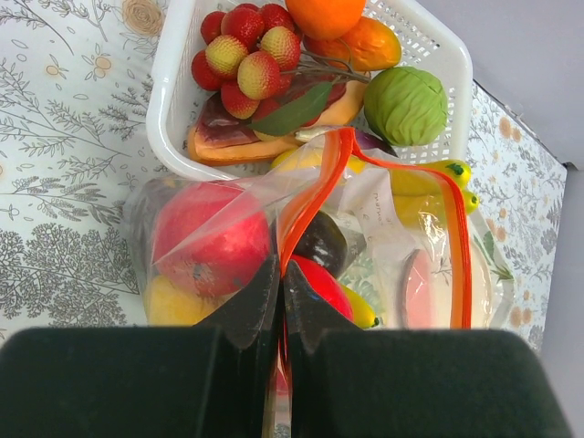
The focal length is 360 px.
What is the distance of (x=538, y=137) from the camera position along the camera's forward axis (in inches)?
29.88

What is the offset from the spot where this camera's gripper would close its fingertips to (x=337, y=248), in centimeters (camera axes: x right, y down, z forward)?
(4.0, 0.1, 11.5)

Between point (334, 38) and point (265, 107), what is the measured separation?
10.4 centimetres

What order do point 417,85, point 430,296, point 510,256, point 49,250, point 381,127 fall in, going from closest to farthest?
1. point 49,250
2. point 417,85
3. point 381,127
4. point 430,296
5. point 510,256

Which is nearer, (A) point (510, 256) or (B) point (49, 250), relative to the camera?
(B) point (49, 250)

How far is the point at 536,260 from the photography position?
70.7 centimetres

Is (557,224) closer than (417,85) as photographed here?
No

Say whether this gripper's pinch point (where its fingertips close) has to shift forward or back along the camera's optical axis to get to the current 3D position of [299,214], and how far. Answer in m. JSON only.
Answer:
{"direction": "back", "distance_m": 0.022}

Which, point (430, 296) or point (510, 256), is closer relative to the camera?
point (430, 296)

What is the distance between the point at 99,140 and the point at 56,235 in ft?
0.304

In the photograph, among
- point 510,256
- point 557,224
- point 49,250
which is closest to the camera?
point 49,250

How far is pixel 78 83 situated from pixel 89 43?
0.040 metres

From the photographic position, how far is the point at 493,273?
2.042 ft

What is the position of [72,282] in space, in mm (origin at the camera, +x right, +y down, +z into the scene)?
(-185, 52, 309)

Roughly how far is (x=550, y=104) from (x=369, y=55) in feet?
1.612

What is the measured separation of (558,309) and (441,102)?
614 mm

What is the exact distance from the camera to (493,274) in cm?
62.2

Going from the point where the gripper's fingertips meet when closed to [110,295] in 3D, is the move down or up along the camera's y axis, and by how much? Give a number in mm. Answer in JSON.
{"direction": "down", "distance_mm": 48}

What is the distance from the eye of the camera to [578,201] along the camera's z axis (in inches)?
30.82

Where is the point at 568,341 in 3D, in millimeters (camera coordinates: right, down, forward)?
(564, 238, 704)

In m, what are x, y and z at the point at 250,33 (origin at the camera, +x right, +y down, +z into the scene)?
(-0.031, -0.170, 0.320)

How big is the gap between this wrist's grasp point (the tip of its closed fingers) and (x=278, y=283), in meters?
0.037

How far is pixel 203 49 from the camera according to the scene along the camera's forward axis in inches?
13.35

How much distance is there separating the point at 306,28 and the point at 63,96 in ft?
0.751

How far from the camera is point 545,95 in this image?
64.4 centimetres

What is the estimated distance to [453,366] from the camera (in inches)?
1.24

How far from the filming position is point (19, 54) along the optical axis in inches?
11.68
